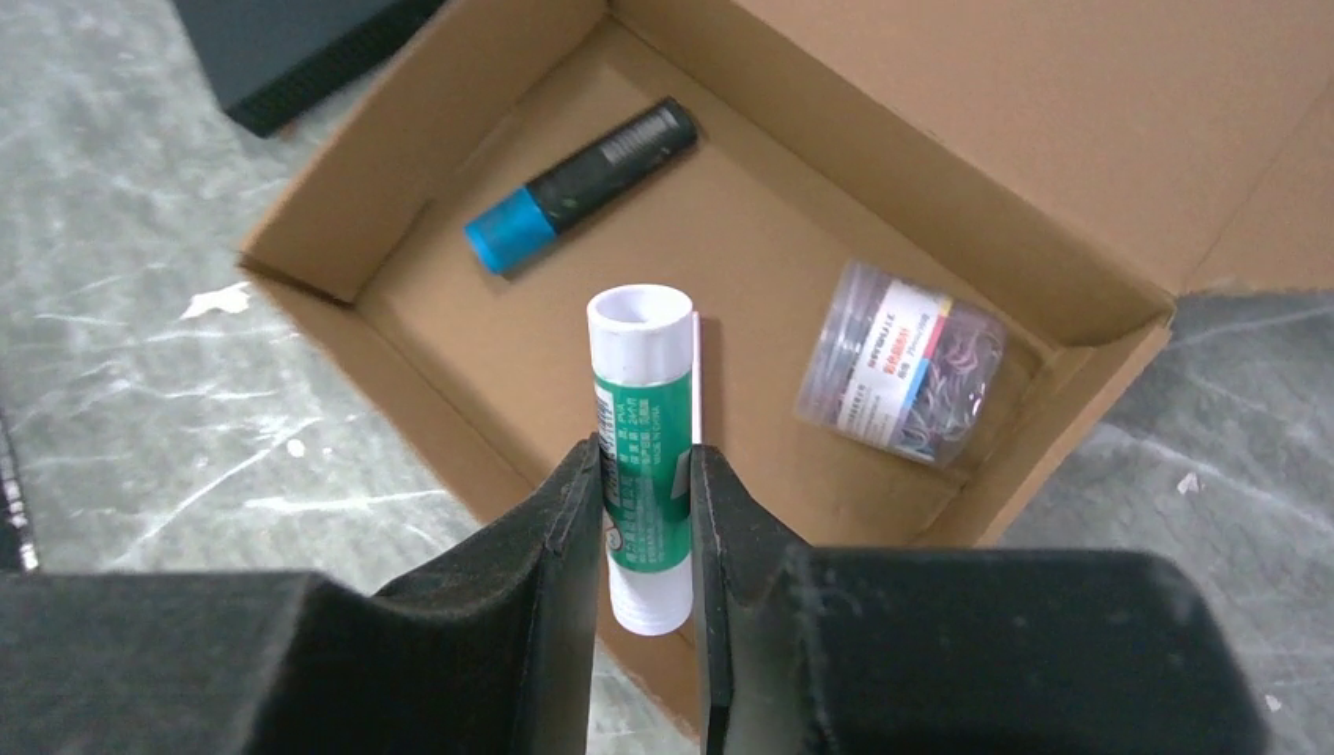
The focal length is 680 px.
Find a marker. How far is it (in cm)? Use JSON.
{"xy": [512, 232], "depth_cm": 28.2}
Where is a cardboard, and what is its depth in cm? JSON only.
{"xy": [1067, 165], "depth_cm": 21.4}
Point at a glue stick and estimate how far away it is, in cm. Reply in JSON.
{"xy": [641, 315], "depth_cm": 13.6}
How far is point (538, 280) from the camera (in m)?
0.293
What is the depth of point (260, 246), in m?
0.251
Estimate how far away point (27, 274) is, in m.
0.336
